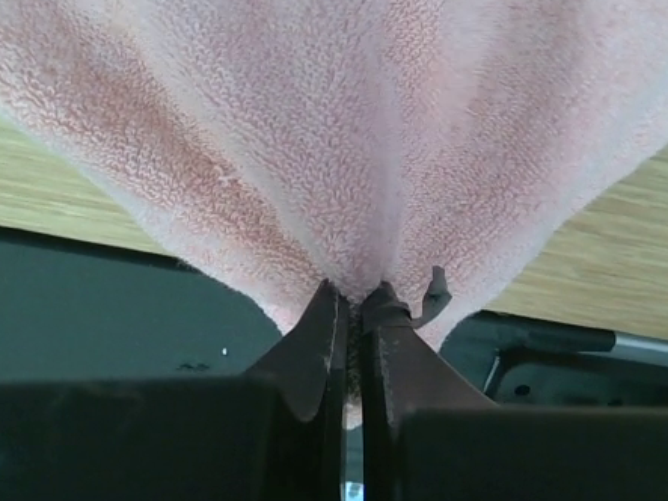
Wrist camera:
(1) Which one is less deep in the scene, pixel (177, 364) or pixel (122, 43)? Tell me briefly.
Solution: Looks like pixel (122, 43).
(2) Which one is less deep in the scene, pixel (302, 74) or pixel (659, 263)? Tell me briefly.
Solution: Looks like pixel (302, 74).
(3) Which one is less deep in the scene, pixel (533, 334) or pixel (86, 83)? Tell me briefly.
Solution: Looks like pixel (86, 83).
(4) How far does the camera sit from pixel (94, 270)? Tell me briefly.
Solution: About 0.224m.
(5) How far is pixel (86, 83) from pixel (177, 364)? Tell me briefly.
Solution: I'd say 0.127m.
